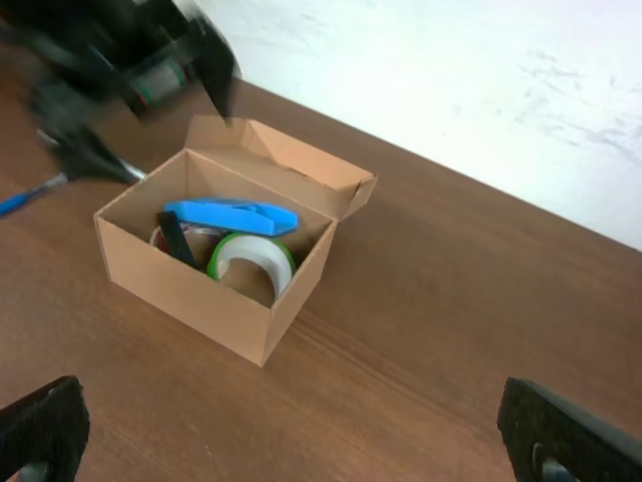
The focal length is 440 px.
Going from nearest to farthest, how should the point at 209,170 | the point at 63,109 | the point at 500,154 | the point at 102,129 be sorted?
the point at 63,109
the point at 209,170
the point at 102,129
the point at 500,154

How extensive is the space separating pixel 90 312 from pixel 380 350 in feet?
1.00

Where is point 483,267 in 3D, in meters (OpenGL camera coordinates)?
(0.214, -0.035, -0.587)

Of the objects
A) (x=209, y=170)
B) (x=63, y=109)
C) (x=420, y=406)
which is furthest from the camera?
(x=209, y=170)

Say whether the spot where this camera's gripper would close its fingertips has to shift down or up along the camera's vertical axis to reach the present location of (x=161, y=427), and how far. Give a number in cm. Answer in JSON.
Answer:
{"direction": "down", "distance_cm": 12.9}

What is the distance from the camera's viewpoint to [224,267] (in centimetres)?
46.2

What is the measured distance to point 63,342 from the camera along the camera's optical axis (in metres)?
0.40

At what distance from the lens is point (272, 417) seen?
1.304 ft

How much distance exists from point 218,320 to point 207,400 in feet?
0.24

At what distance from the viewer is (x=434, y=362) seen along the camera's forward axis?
0.47m

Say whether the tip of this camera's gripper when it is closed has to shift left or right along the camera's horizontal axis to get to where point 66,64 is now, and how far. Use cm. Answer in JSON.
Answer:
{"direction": "left", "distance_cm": 13.2}

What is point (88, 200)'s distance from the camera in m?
0.53

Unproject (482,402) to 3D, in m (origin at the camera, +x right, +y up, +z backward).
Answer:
(0.164, -0.164, -0.451)

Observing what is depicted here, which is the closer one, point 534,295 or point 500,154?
point 534,295

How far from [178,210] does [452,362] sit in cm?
33.8

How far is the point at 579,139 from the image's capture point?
620mm

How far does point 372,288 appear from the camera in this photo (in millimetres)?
524

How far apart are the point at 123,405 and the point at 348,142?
1.696 feet

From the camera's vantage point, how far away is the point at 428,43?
628 millimetres

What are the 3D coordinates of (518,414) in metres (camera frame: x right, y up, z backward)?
(0.040, -0.035, -0.091)

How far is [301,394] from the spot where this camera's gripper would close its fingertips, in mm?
343

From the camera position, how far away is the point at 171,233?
0.45m

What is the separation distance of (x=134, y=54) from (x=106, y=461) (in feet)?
1.03

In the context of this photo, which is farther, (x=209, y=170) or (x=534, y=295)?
(x=534, y=295)

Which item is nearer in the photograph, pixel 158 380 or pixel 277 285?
pixel 158 380

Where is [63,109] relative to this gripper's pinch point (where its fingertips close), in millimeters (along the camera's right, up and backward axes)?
(-147, 112, -152)

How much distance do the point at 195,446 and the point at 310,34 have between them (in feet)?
2.01
